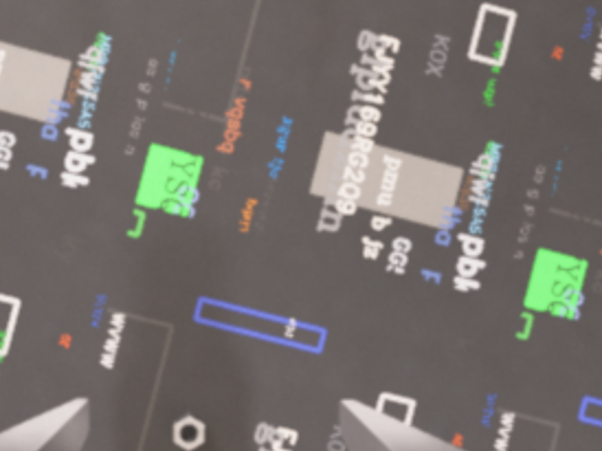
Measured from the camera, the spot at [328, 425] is 259 mm away.
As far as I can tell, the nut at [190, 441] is 243 mm from the camera.
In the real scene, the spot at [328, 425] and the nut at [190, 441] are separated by 63 mm, point to point.
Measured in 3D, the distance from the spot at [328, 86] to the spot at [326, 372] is 130 mm.
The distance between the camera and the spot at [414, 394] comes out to 266 mm.
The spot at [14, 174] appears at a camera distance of 235 mm.
